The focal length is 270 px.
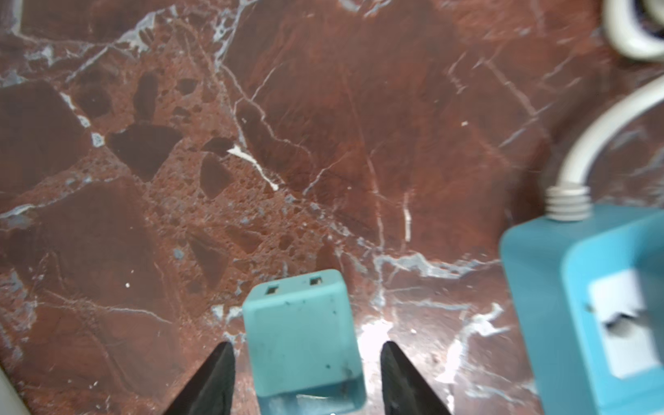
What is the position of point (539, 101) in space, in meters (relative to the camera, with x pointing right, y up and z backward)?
(0.091, 0.044, -0.130)

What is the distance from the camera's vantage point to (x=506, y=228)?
0.434 feet

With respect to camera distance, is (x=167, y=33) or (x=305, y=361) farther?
(x=167, y=33)

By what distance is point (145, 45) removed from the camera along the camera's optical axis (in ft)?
0.365

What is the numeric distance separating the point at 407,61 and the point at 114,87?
0.425 feet

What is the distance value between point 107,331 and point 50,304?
0.028 m

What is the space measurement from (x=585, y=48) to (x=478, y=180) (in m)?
0.071

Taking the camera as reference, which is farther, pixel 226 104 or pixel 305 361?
pixel 226 104

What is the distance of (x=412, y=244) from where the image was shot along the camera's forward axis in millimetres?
129

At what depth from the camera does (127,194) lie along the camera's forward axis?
4.51 inches

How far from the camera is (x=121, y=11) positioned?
10.9 centimetres

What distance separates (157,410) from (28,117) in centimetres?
13.7

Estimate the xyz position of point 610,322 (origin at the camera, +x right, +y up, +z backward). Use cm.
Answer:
(9.6, -3.7, -10.6)

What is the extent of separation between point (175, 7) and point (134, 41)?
2.3 centimetres

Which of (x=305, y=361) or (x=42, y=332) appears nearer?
(x=305, y=361)

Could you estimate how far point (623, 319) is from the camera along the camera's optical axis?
106mm

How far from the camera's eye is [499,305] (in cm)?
13.5

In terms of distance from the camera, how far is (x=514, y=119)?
0.129 metres

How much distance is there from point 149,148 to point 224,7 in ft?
0.218

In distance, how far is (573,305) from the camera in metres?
0.105

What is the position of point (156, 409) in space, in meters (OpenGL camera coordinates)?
(-0.082, -0.088, -0.122)
